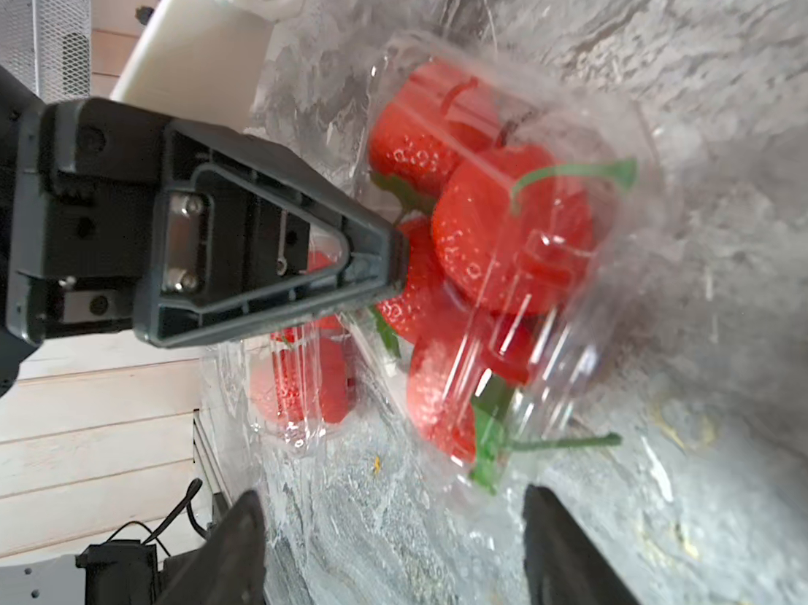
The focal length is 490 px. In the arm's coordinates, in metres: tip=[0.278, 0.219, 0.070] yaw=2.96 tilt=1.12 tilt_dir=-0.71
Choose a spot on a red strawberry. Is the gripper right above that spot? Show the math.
Red strawberry: at (414, 122)
Spot straight below the gripper: (606, 454)
Error right in the picture ~ -0.033 m
Error up in the picture ~ 0.080 m
Picture right, in the arm's axes = (cos(yaw), sin(yaw)) = (cos(2.96), sin(2.96)) = (-0.984, 0.181)
Picture up, in the arm's axes = (-sin(yaw), cos(yaw)) = (-0.181, -0.984)
Move = error right * picture right + error up * picture up = -0.033 * (-0.984, 0.181) + 0.080 * (-0.181, -0.984) = (0.018, -0.085) m
Goal = tip + move = (0.278, 0.219) + (0.018, -0.085) = (0.296, 0.134) m
Length of the move = sqrt(0.018**2 + (-0.085)**2) = 0.087 m
Lined up (within 0.02 m)? 0.087 >= 0.02, so no
